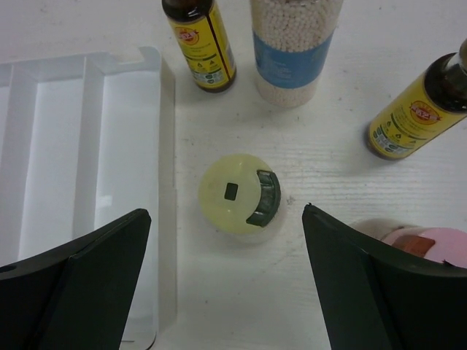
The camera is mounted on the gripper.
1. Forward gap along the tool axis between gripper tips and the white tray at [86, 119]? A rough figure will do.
14 centimeters.
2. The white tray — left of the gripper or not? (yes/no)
yes
